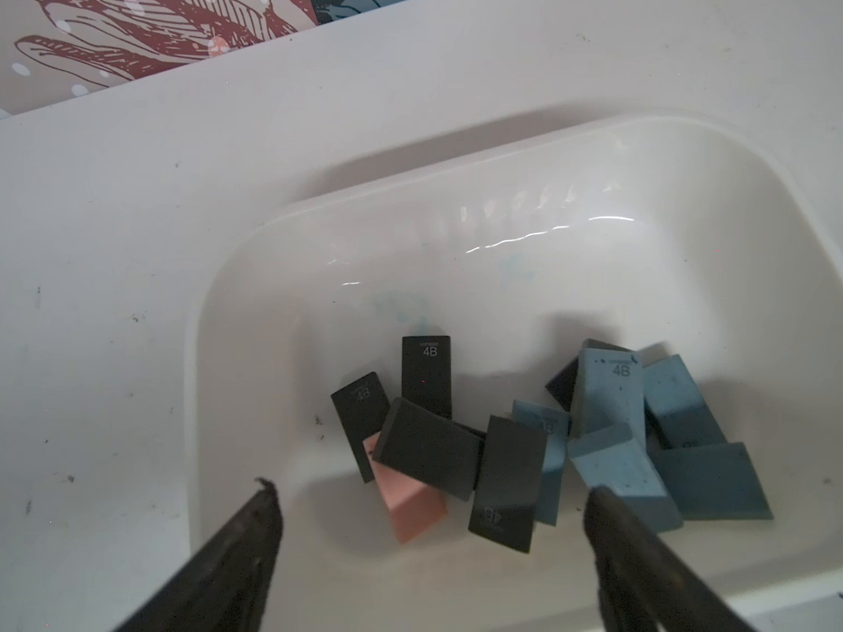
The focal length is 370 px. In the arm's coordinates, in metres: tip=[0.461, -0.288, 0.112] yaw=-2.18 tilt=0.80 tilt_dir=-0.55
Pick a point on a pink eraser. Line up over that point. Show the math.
Pink eraser: pixel (416, 504)
Where the gripper would land: (437, 475)
Error right in the image ~ -0.012 m
Error up in the image ~ -0.013 m
Image right, in the arm's axes = (cos(yaw), sin(yaw)) = (cos(-2.18), sin(-2.18)) = (-0.572, -0.820)
Image up, in the arm's axes = (-sin(yaw), cos(yaw)) = (0.820, -0.572)
Move = error right * image right + error up * image up = -0.012 * (-0.572, -0.820) + (-0.013) * (0.820, -0.572) = (-0.004, 0.017) m
Target = tip + move = (0.461, -0.288) + (-0.004, 0.017) = (0.457, -0.271) m
Length of the move = sqrt((-0.004)**2 + 0.017**2) = 0.017 m
Lined up to begin with (within 0.02 m)? 0.017 < 0.02, so yes
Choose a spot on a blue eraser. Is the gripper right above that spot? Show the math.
Blue eraser: pixel (677, 406)
Where the gripper would land: (437, 475)
Error right in the image ~ 0.110 m
Error up in the image ~ 0.026 m
Image right, in the arm's axes = (cos(yaw), sin(yaw)) = (cos(-2.18), sin(-2.18)) = (-0.572, -0.820)
Image up, in the arm's axes = (-sin(yaw), cos(yaw)) = (0.820, -0.572)
Move = error right * image right + error up * image up = 0.110 * (-0.572, -0.820) + 0.026 * (0.820, -0.572) = (-0.042, -0.105) m
Target = tip + move = (0.461, -0.288) + (-0.042, -0.105) = (0.419, -0.393) m
Length of the move = sqrt((-0.042)**2 + (-0.105)**2) = 0.113 m
Lined up (within 0.02 m)? 0.113 >= 0.02, so no
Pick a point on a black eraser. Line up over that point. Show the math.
Black eraser: pixel (515, 445)
Where the gripper would land: (437, 475)
Error right in the image ~ 0.033 m
Error up in the image ~ 0.011 m
Image right, in the arm's axes = (cos(yaw), sin(yaw)) = (cos(-2.18), sin(-2.18)) = (-0.572, -0.820)
Image up, in the arm's axes = (-sin(yaw), cos(yaw)) = (0.820, -0.572)
Move = error right * image right + error up * image up = 0.033 * (-0.572, -0.820) + 0.011 * (0.820, -0.572) = (-0.010, -0.033) m
Target = tip + move = (0.461, -0.288) + (-0.010, -0.033) = (0.451, -0.321) m
Length of the move = sqrt((-0.010)**2 + (-0.033)**2) = 0.034 m
Lined up to begin with (within 0.02 m)? 0.034 >= 0.02, so no
